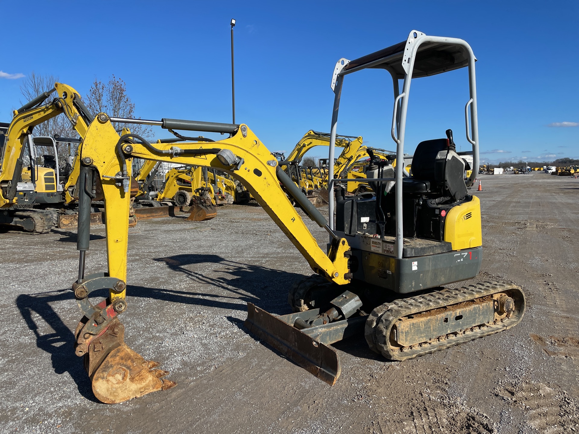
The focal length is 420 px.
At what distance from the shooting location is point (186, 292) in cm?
685

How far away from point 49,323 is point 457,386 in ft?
16.3

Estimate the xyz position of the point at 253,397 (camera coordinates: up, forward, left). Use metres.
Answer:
(-1.60, 3.71, 0.32)

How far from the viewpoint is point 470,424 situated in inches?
130

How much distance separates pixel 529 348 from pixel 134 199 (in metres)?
16.7

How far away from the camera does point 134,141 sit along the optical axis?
388 centimetres

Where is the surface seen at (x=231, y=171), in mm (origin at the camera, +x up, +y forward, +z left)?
(446, 4156, 572)

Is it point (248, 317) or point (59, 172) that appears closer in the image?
point (248, 317)

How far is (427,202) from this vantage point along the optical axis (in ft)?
16.4

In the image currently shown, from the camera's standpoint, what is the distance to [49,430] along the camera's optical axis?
3264 mm

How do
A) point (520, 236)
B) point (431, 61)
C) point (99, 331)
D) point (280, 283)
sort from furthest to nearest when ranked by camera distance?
point (520, 236), point (280, 283), point (431, 61), point (99, 331)

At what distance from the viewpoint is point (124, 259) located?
155 inches

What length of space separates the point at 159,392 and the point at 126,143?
2.26 m

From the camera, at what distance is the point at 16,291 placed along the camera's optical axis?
6863mm

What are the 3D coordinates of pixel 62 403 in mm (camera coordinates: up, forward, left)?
(-1612, 3635, 1965)

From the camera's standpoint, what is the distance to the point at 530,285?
7137mm

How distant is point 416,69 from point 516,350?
3706mm

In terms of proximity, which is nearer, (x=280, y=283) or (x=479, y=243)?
(x=479, y=243)

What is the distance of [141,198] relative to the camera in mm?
19234

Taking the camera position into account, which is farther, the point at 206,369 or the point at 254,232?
the point at 254,232

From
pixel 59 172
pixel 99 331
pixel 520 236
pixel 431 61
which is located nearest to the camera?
pixel 99 331

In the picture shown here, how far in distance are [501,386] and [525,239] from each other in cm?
895

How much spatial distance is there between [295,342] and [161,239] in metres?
8.57
